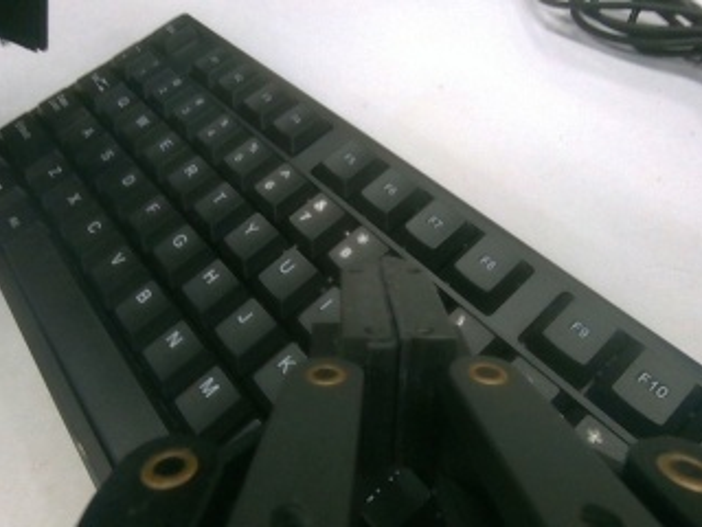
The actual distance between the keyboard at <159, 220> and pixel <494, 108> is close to 13.6 cm.
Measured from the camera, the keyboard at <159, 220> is 15.6 cm away.
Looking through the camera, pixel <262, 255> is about 14.4 cm away.
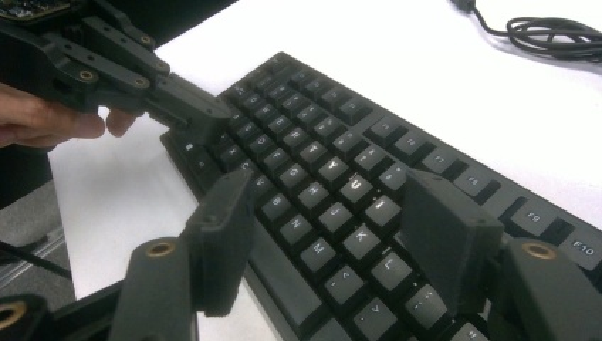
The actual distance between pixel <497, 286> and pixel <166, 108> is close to 17.7 cm.
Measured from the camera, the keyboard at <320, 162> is 18.3 cm away.
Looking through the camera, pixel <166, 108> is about 18.0 cm away.
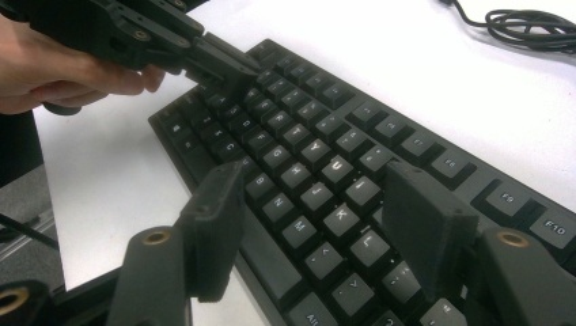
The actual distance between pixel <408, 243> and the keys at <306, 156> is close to 9.5 cm.
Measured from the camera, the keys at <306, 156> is 17.2 cm away.
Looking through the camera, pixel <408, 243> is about 8.4 cm away.
